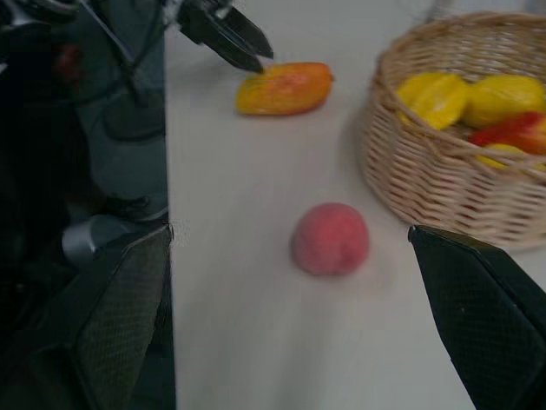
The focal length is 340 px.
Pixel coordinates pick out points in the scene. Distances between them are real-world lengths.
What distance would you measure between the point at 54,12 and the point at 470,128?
0.445 meters

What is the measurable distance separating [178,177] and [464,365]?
12.57 inches

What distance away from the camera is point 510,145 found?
298 mm

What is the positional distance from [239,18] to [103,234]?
0.337 meters

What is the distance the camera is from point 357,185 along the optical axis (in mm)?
326

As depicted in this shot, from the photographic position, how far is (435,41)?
0.325 metres

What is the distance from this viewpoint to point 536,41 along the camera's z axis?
32.3cm

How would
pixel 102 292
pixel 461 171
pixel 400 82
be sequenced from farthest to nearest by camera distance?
pixel 400 82, pixel 461 171, pixel 102 292

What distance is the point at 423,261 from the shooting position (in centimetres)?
9.7

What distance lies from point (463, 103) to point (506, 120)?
0.139 feet

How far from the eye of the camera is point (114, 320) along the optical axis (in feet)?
0.212

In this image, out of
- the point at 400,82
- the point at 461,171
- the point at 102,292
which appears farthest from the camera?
the point at 400,82

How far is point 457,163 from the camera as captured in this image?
228mm

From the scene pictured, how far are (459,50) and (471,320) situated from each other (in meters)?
0.352

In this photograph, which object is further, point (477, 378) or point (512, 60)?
point (512, 60)

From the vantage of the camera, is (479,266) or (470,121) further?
(470,121)

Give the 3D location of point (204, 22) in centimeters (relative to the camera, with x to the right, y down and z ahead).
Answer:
(-6.7, -18.0, 33.2)

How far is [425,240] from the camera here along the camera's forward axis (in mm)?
96

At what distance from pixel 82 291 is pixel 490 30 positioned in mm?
403

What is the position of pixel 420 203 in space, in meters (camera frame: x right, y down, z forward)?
(0.114, -0.001, 0.266)

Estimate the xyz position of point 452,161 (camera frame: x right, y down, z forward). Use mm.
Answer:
(120, -29, 229)

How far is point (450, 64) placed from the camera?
0.349 metres
